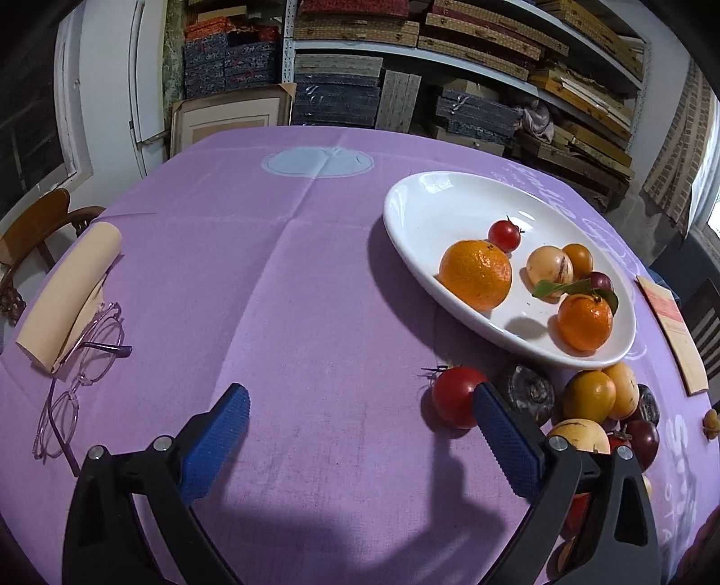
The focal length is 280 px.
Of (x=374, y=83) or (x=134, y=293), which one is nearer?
(x=134, y=293)

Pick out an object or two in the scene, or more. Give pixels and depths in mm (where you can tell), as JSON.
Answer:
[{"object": "white plate", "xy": [405, 234]}, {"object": "leafy mandarin", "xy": [585, 322], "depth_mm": 142}, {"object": "cherry tomato", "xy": [503, 234], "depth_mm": 214}, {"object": "red tomato", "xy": [452, 396], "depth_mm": 119}, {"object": "rolled paper", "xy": [72, 288]}]

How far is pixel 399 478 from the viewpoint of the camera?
0.367 ft

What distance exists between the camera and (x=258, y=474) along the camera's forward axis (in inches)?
4.15

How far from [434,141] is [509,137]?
2.893 feet

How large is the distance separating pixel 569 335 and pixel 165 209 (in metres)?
0.413

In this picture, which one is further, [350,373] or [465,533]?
[350,373]

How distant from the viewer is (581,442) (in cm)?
8.8

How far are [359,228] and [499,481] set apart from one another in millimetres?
222

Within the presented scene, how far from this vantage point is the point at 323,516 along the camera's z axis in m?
0.096

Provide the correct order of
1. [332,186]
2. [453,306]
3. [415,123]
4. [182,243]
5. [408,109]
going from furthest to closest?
[415,123] → [408,109] → [332,186] → [182,243] → [453,306]

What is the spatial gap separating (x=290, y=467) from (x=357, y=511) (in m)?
0.037

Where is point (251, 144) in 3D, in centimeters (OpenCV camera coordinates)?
(-20.3, -29.9, 41.8)

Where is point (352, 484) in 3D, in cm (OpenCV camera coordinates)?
(-0.5, 8.1, 10.8)

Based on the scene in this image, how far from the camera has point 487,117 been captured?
3.229 feet

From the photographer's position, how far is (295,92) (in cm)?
96.6

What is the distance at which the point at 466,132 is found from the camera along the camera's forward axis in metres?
1.044

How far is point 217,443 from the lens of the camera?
78mm
